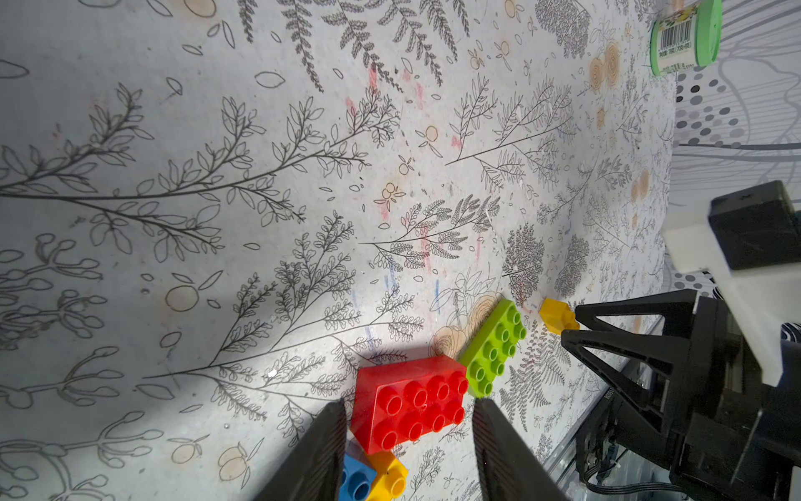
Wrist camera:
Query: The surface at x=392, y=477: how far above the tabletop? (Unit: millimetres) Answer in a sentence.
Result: The surface at x=392, y=477 is 20 millimetres above the tabletop.
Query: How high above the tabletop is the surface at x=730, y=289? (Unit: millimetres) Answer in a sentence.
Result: Measured up from the tabletop, the surface at x=730, y=289 is at 111 millimetres.
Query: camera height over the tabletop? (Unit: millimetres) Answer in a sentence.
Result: The camera is 124 millimetres above the tabletop.
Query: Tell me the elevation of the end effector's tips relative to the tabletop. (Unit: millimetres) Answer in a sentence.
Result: The fingertips are 54 millimetres off the tabletop.
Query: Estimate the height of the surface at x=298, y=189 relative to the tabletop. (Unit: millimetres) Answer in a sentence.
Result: Relative to the tabletop, the height of the surface at x=298, y=189 is 0 millimetres.
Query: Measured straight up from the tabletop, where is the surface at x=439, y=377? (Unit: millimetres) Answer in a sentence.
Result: The surface at x=439, y=377 is 18 millimetres above the tabletop.
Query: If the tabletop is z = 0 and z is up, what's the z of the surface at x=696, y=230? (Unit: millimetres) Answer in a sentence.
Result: Measured up from the tabletop, the surface at x=696, y=230 is at 97 millimetres.
